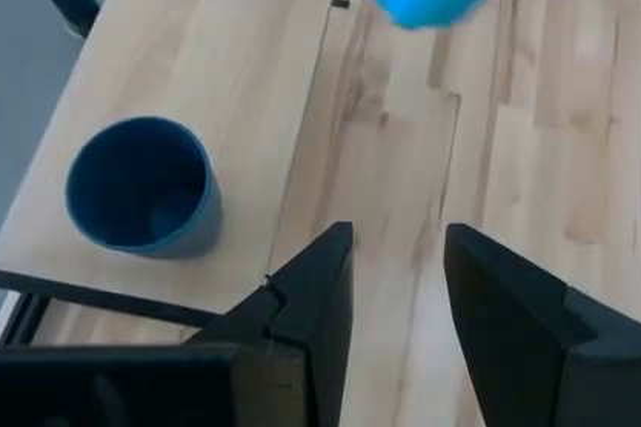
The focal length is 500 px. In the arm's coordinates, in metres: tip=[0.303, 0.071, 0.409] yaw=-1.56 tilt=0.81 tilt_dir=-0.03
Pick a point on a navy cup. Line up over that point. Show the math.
Navy cup: pixel (143, 188)
Going straight down, the gripper lands at: (350, 365)
Error right in the image ≈ -0.148 m
Error up in the image ≈ 0.101 m
Image right, in the arm's axes = (cos(yaw), sin(yaw)) = (cos(-1.56), sin(-1.56)) = (0.011, -1.000)
Image up, in the arm's axes = (-sin(yaw), cos(yaw)) = (1.000, 0.011)
Move = error right × image right + error up × image up = -0.148 × (0.011, -1.000) + 0.101 × (1.000, 0.011) = (0.099, 0.149) m
New position = tip + move = (0.303, 0.071) + (0.099, 0.149) = (0.402, 0.220) m
Distance to move = √(0.099² + 0.149²) = 0.179 m
Already lined up (within 0.02 m)? 0.179 ≥ 0.02, so no
